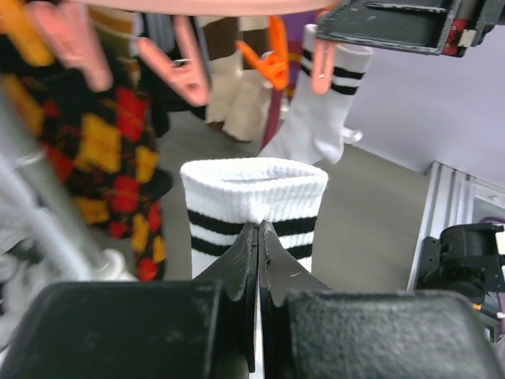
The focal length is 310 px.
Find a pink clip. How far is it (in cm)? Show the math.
Position in the image: (64, 25)
Endpoints: (54, 52), (96, 35)
Size in pixels = √((96 − 54)² + (52 − 35)²) = 45 px
Actual size ≈ 3.0 cm
Depth = focal length × actual size / size in pixels = 310 × 3.0 / 45 = 20.7 cm
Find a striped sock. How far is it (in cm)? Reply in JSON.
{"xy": [230, 193], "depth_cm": 13.2}
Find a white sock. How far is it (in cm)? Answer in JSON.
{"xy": [309, 137], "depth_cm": 39.2}
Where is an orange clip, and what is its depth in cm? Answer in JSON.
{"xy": [272, 66], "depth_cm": 22.2}
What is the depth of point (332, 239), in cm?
53.6
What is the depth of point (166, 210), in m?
0.54
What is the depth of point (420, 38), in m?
0.20
